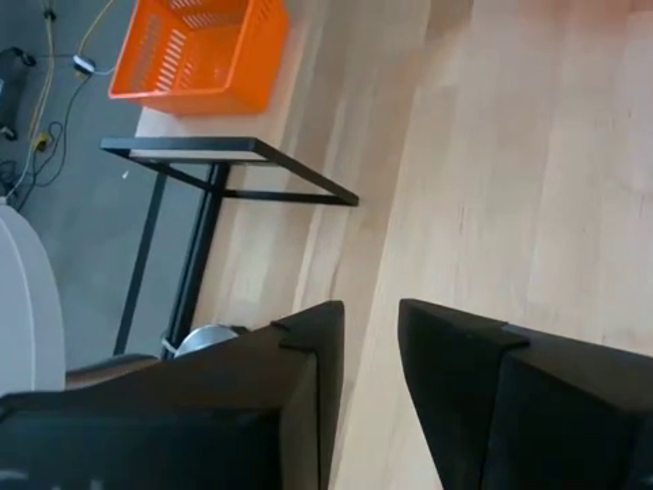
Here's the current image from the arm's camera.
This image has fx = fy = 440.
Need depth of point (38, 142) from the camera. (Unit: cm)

259.7 cm

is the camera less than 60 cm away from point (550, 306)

yes

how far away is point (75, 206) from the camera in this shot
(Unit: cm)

225.2 cm

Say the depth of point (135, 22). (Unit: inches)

15.6 in

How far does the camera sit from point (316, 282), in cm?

47.6 cm

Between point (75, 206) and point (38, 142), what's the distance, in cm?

68.1 cm

